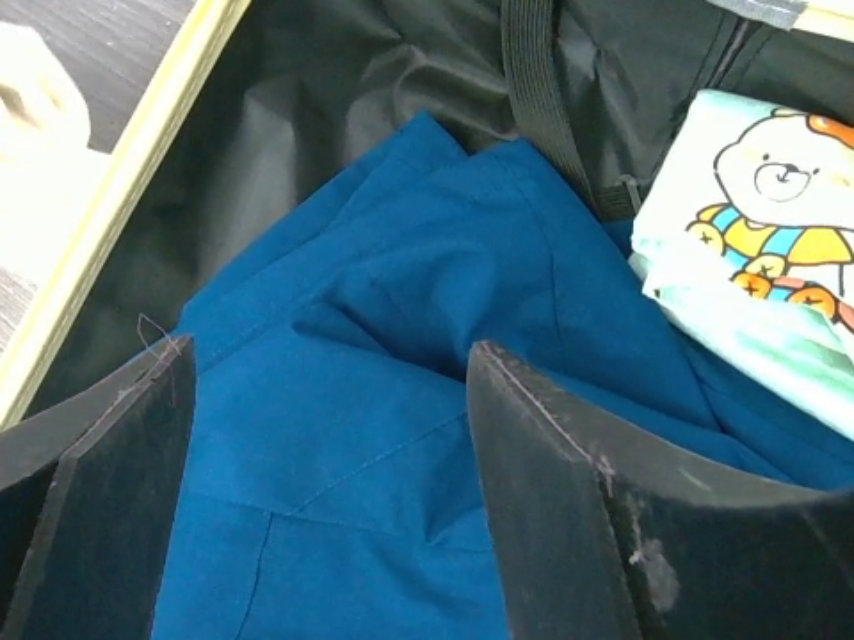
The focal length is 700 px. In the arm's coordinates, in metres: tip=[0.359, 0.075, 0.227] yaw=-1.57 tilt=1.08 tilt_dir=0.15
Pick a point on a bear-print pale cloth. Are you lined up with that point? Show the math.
Bear-print pale cloth: at (776, 255)
Spot straight below the gripper: (421, 374)
Error right in the image ≈ 0.126 m
Error up in the image ≈ 0.040 m
Image right, in the arm's axes = (cos(yaw), sin(yaw)) = (cos(-1.57), sin(-1.57)) = (0.001, -1.000)
Image up, in the arm's axes = (-sin(yaw), cos(yaw)) = (1.000, 0.001)
Move = error right × image right + error up × image up = 0.126 × (0.001, -1.000) + 0.040 × (1.000, 0.001) = (0.040, -0.126) m
New position = tip + move = (0.359, 0.075) + (0.040, -0.126) = (0.399, -0.051) m
Distance to move = √(0.040² + (-0.126)²) = 0.132 m
Lined up (within 0.02 m)? 0.132 ≥ 0.02, so no
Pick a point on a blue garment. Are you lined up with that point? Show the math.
Blue garment: at (402, 425)
Spot straight below the gripper: (421, 374)
Error right in the image ≈ -0.007 m
Error up in the image ≈ -0.019 m
Image right, in the arm's axes = (cos(yaw), sin(yaw)) = (cos(-1.57), sin(-1.57)) = (0.001, -1.000)
Image up, in the arm's axes = (-sin(yaw), cos(yaw)) = (1.000, 0.001)
Move = error right × image right + error up × image up = -0.007 × (0.001, -1.000) + (-0.019) × (1.000, 0.001) = (-0.019, 0.007) m
New position = tip + move = (0.359, 0.075) + (-0.019, 0.007) = (0.340, 0.082) m
Distance to move = √((-0.019)² + 0.007²) = 0.02025 m
Lined up (within 0.02 m)? 0.02025 ≥ 0.02, so no
